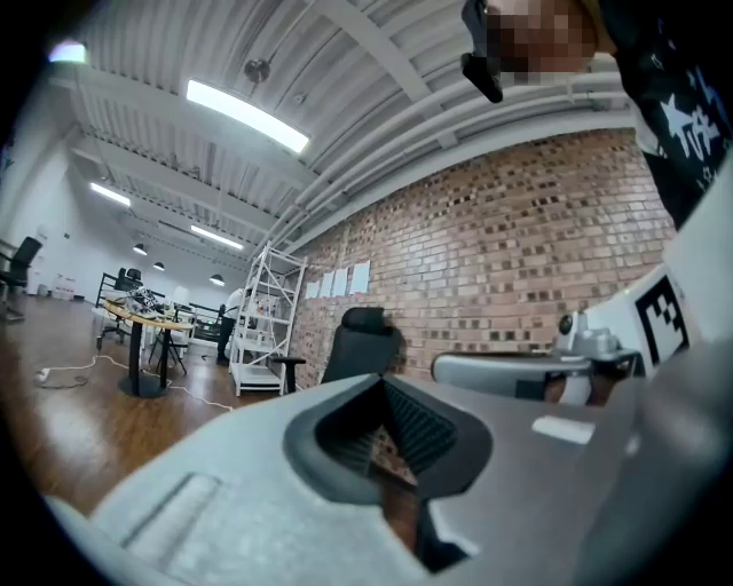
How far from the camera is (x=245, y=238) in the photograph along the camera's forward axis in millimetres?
3623

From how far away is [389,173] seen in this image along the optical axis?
5.508 feet

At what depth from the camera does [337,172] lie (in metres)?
1.874

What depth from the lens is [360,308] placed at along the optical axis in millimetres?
1181

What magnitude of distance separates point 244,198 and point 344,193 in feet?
5.968

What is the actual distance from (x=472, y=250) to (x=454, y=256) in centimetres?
11.3

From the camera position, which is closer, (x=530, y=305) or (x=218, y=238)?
(x=530, y=305)

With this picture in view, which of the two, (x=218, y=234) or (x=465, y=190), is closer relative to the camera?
(x=465, y=190)

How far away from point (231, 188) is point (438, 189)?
3046mm

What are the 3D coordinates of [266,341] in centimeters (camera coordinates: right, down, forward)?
(-150.0, 73.5, 213.8)

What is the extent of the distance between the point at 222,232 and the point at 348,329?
4.297 m

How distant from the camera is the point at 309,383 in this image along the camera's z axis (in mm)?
1534

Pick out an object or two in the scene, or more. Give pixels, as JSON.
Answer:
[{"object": "white rack", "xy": [265, 321]}]

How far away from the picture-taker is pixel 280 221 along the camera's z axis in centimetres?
238.7

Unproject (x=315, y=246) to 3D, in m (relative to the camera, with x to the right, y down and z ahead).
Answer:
(-0.817, -0.608, 2.332)

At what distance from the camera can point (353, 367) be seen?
0.996m

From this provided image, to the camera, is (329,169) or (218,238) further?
(218,238)

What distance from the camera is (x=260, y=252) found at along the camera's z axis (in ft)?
12.270
